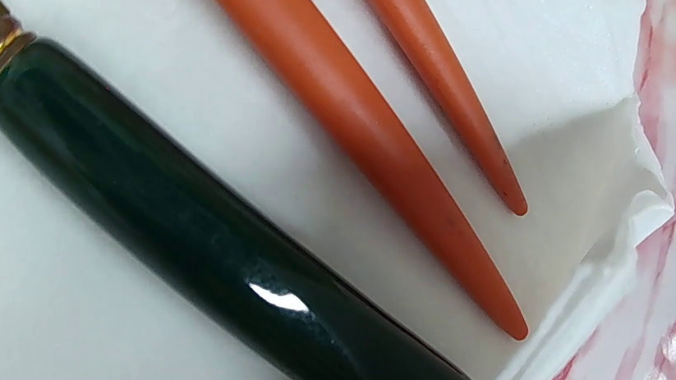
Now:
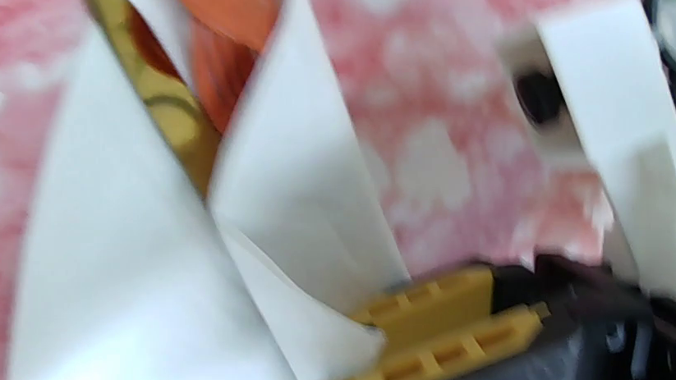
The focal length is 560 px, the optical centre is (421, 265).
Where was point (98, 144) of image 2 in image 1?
out of view
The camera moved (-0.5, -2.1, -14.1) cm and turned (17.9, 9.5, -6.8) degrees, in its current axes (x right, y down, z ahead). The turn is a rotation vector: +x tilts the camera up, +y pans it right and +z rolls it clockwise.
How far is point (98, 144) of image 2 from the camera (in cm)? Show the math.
In image 1: out of view, so can't triangulate
Depth by eye ≈ 12.5 cm
